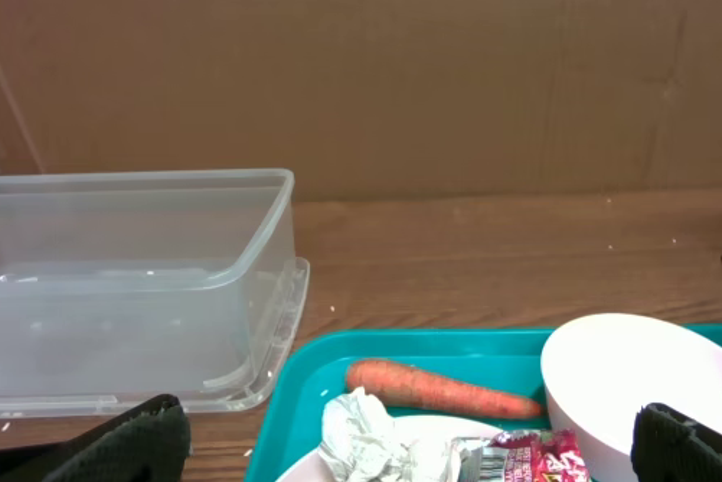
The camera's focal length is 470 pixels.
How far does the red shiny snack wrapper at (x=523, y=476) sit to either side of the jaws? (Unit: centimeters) 5 to the right
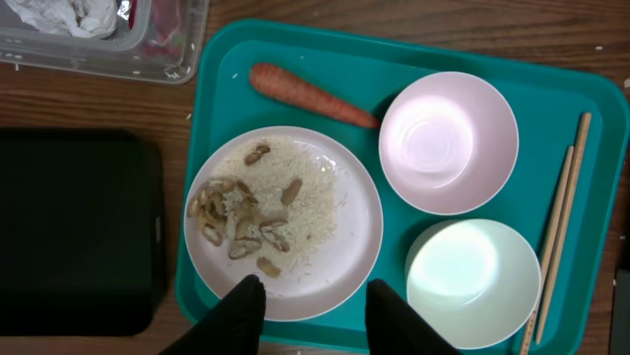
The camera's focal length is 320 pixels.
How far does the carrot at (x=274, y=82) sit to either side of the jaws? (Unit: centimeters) 4 to the left
